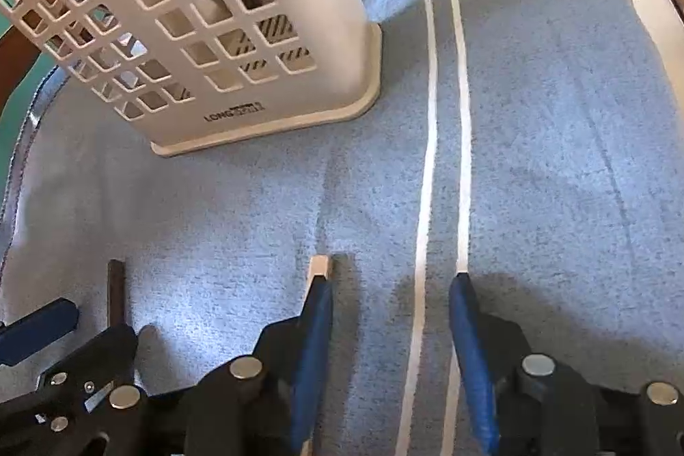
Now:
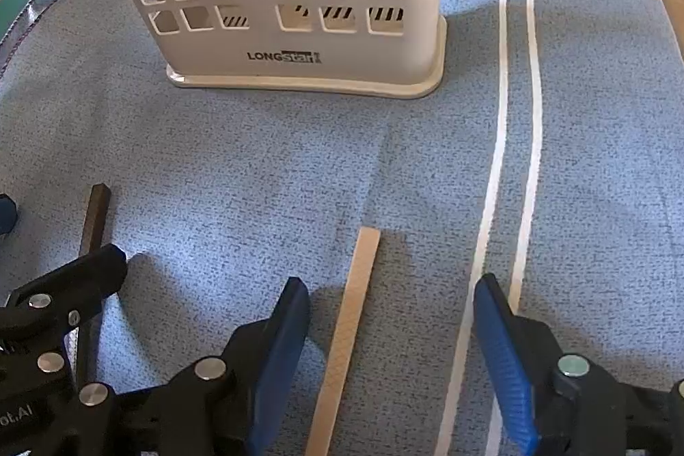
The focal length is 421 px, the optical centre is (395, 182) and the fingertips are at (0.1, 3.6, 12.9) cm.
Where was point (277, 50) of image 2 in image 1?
[225, 108]
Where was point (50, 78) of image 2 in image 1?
[61, 174]
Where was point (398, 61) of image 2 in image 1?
[325, 89]
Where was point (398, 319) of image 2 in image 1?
[357, 332]
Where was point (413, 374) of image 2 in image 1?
[372, 380]
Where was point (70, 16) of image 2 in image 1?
[64, 115]
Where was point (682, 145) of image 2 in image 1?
[625, 95]
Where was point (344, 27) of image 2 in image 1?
[267, 76]
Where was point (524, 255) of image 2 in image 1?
[465, 250]
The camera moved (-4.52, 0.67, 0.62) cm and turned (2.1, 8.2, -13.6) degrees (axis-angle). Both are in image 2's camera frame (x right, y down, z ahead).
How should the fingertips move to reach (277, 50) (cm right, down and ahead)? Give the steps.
In image 1: (225, 108)
Lens distortion: small
Corrected for the turn = (225, 108) rotated by (-2.1, -8.2, 13.6) degrees = (175, 72)
Shift in x = 175 - 277 = -102 px
Pixels from centre = 175 - 395 = -220 px
Depth = (focal length * move right - pixels from centre * move ahead) / shift = (421 * (-4.52) - (-220) * 0.62) / (-102) = (-1902.92 - (-136.4)) / (-102) = -1766.52 / (-102) = 17.3 cm
Right of the camera ~ -5.2 cm
Down from the camera ~ -5.8 cm
From the fingertips = (right, down, depth) - fingertips = (-5.2, -5.8, 17.3) - (0.1, 3.6, 12.9) = (-5.3, -9.4, 4.4) cm
Between the fingers? no
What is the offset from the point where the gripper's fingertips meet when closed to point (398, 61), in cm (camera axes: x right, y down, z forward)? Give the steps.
In image 1: (325, 89)
Lens distortion: small
Corrected for the turn = (325, 89) rotated by (-2.1, -8.2, 13.6) degrees = (286, 81)
Shift in x = 286 - 398 = -112 px
Pixels from centre = 286 - 395 = -109 px
Depth = (focal length * move right - pixels from centre * move ahead) / shift = (421 * (-4.52) - (-109) * 0.62) / (-112) = (-1902.92 - (-67.58)) / (-112) = -1835.34 / (-112) = 16.4 cm
Right of the camera = (x - centre x) * depth / focal length = (398 - 395) * 16.4 / 421 = 0.1 cm
Down from the camera = (y - centre y) * depth / focal length = (61 - 182) * 16.4 / 421 = -4.7 cm
From the fingertips = (right, down, depth) - fingertips = (0.1, -4.7, 16.4) - (0.1, 3.6, 12.9) = (0.0, -8.3, 3.5) cm
Between the fingers? no
